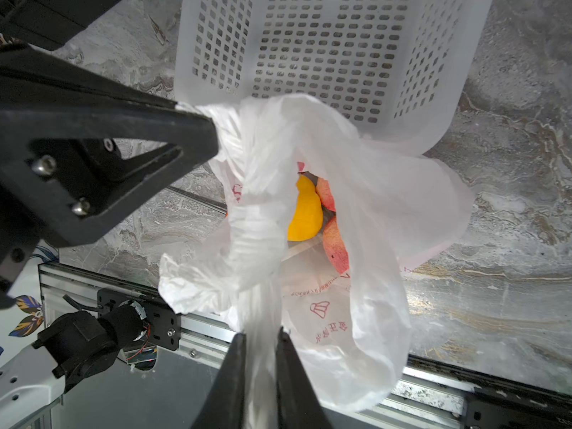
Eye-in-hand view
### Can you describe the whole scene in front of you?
A thin white plastic bag is pulled open over a grey marbled surface, with a yellow item and some pinkish-red, fruit-like items inside it. A white perforated basket sits just beyond the bag. Black gripper parts, another robot arm and metal rails show around the left and lower edges.

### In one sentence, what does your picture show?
It shows an open white plastic bag holding yellow and pinkish-red fruit-like items, next to a white basket on a marbled surface, with robot parts at the edges.

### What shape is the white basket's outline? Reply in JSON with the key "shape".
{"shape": "rectangular with rounded corners"}

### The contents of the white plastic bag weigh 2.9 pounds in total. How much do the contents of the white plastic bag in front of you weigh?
The contents of the white plastic bag weigh 2.9 pounds.

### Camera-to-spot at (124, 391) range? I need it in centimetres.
45.5

